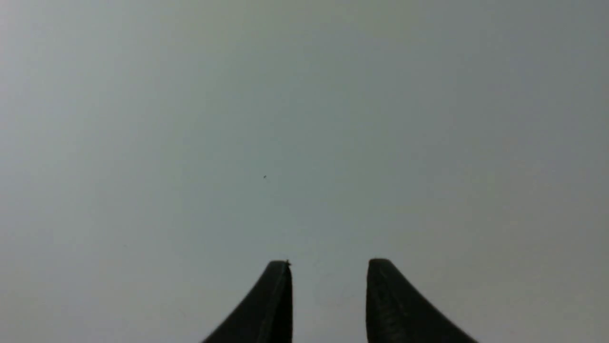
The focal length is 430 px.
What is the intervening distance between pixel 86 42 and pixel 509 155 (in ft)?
1.136

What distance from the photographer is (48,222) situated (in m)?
0.375

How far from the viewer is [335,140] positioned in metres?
0.342

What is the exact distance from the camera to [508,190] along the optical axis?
33.2 cm

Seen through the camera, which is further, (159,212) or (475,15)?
(159,212)

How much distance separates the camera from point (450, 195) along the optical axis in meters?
0.337

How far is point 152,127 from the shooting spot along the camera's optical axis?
357mm

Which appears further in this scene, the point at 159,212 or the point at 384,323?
the point at 159,212

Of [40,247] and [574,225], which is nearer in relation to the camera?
[574,225]

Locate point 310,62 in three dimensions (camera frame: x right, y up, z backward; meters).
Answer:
(-0.002, 0.091, -0.338)

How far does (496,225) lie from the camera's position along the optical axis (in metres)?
0.335

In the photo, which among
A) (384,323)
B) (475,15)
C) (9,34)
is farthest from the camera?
(9,34)

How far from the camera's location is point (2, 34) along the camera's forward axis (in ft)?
1.166

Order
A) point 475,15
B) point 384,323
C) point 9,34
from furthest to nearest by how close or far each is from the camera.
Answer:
point 9,34, point 475,15, point 384,323

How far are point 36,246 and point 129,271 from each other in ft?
0.284

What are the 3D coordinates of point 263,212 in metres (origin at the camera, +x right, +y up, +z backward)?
(-0.041, -0.027, -0.353)

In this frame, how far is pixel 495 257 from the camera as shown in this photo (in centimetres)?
33.7

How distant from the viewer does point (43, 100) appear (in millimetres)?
362

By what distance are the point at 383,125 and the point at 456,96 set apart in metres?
0.058

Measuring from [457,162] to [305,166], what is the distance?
11.9cm

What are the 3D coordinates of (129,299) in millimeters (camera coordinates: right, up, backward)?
(-158, -103, -373)

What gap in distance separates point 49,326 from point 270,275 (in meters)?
0.374

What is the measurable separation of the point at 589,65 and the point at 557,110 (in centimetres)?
3.9
